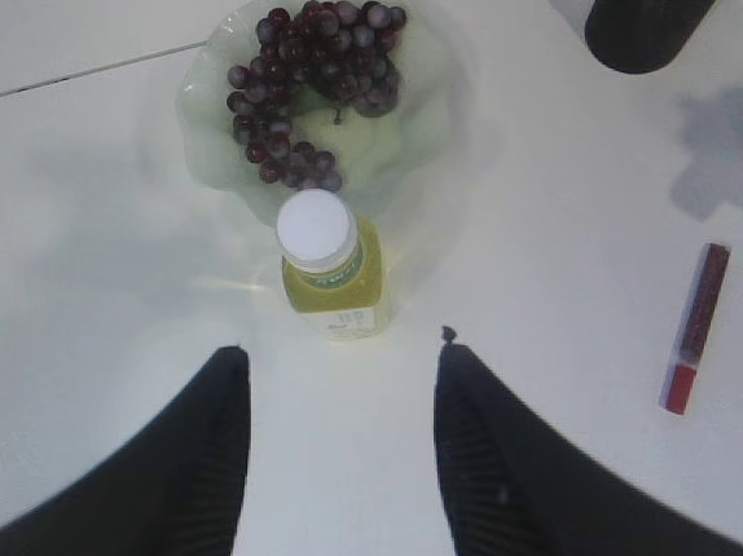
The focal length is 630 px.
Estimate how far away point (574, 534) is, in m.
0.063
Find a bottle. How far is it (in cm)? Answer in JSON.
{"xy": [333, 265], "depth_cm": 32.4}
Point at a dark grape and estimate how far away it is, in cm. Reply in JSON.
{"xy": [238, 74], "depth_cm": 51.9}
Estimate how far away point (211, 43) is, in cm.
54.0
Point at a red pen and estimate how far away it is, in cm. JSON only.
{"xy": [695, 335], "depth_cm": 46.9}
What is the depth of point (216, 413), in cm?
9.2
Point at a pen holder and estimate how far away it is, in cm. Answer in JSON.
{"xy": [641, 25], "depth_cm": 48.8}
